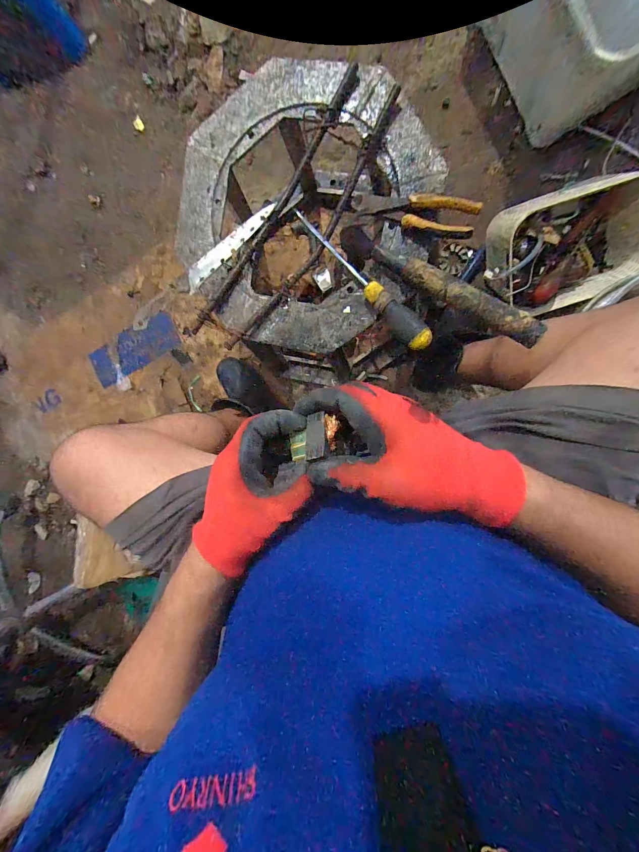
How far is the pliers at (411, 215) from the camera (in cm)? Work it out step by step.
Edge pixels: (354, 210), (473, 227)
True span parallel to the image plane ≈ 16.6 cm
Span in the image = √((473 - 354)² + (227 - 210)²) = 120 px
Focal length ≈ 320 px
Distance from the camera = focal length × true span / span in the image = 320 × 16.6 / 120 = 44.3 cm
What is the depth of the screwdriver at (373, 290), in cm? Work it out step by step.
Edge pixels: (295, 215), (427, 347)
True span parallel to the image plane ≈ 27.6 cm
Span in the image = √((427 - 295)² + (347 - 215)²) = 187 px
Distance from the camera = focal length × true span / span in the image = 320 × 27.6 / 187 = 47.2 cm
